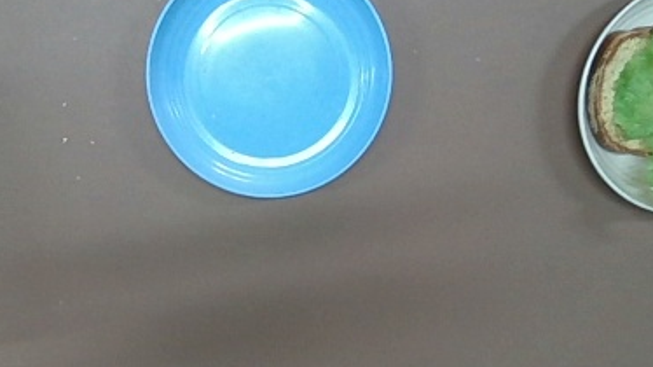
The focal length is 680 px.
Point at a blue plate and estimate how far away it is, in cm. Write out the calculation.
Location: (269, 58)
Endpoints: (147, 73), (391, 73)
Apparent size = 391 - 147 = 244 px
True size ~ 19.9 cm
Distance = focal length * true size / apparent size = 680 * 19.9 / 244 = 55.5 cm
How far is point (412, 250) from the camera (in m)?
0.595
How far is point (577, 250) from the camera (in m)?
0.598
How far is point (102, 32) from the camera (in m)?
0.562
